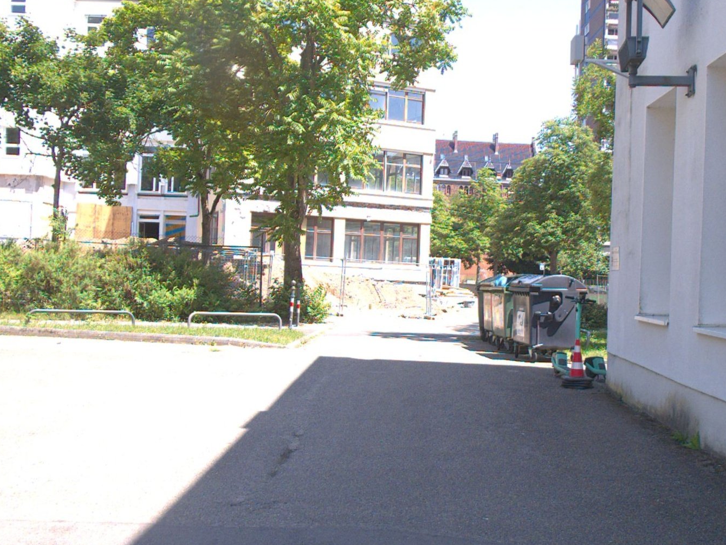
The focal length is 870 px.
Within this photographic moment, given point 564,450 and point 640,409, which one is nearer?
point 564,450

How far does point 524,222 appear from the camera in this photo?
62099mm

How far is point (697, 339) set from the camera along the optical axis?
791 cm

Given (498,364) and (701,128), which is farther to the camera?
(498,364)

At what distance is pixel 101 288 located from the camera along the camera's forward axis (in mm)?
21902

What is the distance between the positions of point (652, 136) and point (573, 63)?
1.33m

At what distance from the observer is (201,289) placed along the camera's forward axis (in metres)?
21.9

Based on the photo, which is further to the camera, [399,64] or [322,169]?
[399,64]

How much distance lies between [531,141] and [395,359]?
5247cm

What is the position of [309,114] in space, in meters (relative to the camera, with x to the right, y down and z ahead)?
(-1.26, -3.57, 20.71)

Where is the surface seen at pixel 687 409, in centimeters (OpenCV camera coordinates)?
(306, 123, 820)

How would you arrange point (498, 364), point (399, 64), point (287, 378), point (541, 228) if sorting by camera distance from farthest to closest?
point (541, 228) → point (399, 64) → point (498, 364) → point (287, 378)

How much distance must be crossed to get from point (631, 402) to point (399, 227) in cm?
4424

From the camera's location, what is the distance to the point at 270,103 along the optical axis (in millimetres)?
22849

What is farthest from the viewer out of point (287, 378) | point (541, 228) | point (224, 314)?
point (541, 228)

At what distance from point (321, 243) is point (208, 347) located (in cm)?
3977

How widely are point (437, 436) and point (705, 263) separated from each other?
2818 millimetres

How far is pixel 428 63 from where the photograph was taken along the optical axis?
2454 cm

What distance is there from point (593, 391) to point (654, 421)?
2209 millimetres

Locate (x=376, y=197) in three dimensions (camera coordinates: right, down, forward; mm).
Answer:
(822, -4336, 53262)

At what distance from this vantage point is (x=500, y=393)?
1067 centimetres

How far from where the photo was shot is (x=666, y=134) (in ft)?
32.0

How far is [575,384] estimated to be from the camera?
37.5 feet
